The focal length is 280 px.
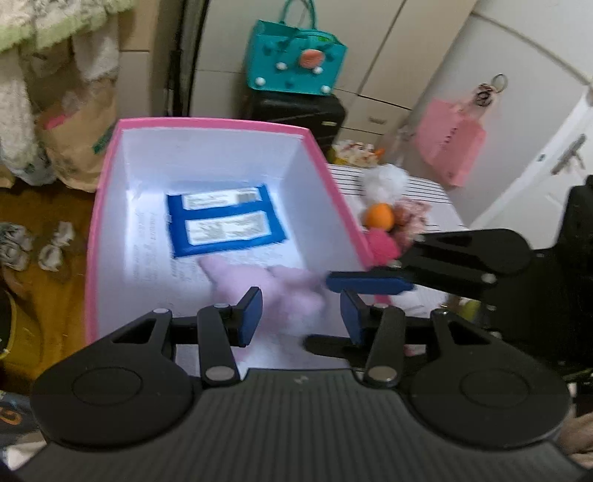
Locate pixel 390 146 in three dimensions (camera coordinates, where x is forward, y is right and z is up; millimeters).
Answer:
(1287, 456, 412)

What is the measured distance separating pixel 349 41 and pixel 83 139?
1.004m

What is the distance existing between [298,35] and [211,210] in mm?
670

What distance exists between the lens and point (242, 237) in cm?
29.9

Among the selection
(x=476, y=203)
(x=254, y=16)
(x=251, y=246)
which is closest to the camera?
(x=251, y=246)

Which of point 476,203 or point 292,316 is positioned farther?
point 476,203

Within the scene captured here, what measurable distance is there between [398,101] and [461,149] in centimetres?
43.0

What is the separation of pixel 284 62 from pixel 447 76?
803 mm

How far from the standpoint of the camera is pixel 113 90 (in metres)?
0.771

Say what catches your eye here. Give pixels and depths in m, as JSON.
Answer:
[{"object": "blue packet", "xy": [222, 222], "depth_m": 0.298}, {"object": "striped table", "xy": [437, 196], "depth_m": 0.535}]

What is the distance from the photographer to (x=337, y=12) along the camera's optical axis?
2.470ft

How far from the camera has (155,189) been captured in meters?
0.294

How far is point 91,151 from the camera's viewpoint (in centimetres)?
71.0

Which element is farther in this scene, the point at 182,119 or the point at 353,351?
the point at 182,119

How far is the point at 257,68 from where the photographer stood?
72.5cm

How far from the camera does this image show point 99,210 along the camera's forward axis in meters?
0.160

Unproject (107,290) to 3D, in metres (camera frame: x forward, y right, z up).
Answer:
(0.163, -0.140, -0.045)

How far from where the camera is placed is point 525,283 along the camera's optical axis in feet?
0.398
